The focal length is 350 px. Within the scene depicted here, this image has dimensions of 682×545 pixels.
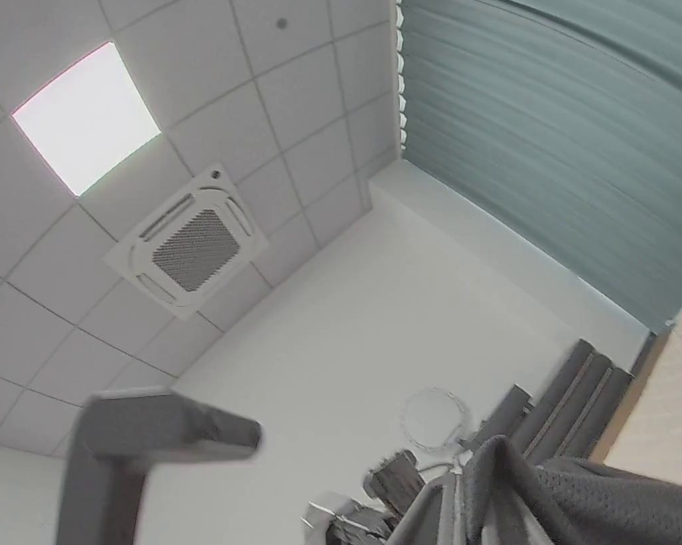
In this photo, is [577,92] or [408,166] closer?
[577,92]

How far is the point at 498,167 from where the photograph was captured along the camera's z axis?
96.95 inches

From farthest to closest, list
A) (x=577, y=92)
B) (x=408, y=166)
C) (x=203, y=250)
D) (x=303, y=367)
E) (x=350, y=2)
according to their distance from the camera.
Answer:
1. (x=408, y=166)
2. (x=303, y=367)
3. (x=203, y=250)
4. (x=350, y=2)
5. (x=577, y=92)

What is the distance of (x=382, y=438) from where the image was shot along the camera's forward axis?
252.7 cm

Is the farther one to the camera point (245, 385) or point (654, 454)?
point (245, 385)

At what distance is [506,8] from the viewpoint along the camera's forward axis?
157.6cm

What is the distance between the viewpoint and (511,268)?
259.6 centimetres

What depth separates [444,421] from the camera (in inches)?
95.73

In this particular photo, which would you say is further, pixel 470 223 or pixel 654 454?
pixel 470 223

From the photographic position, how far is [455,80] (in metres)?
2.27

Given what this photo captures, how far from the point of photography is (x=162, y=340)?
2.83 metres

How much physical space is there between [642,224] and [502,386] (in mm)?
1625

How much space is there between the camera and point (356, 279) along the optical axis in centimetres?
327.5

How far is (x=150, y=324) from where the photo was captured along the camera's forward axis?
8.718ft

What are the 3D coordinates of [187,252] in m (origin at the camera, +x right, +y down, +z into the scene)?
(-1.093, -0.149, 2.515)

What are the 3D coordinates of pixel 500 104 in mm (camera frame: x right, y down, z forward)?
(1013, -1179, 2082)

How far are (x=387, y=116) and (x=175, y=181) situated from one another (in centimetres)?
184.0

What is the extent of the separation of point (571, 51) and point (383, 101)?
167.0cm

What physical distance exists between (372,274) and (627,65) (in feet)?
8.41

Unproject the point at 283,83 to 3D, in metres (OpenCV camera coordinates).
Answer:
(-0.433, -1.220, 2.211)

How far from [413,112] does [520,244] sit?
4.894 feet

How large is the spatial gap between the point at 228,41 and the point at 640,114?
229.1cm

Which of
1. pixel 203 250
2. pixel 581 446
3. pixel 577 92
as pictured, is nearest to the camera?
pixel 577 92
